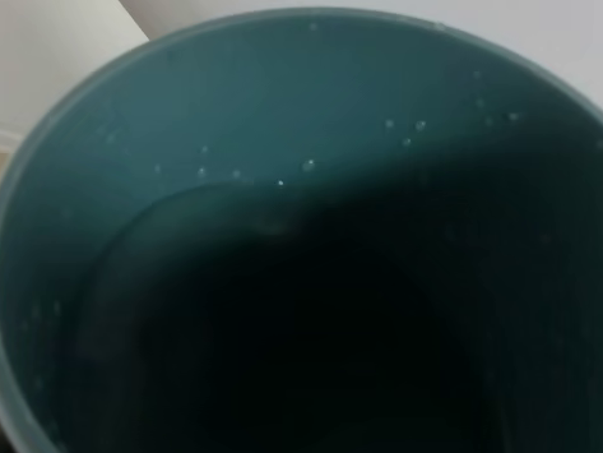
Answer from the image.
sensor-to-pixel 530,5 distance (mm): 335
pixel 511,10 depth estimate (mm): 338
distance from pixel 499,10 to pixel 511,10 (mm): 5
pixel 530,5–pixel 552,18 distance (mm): 11
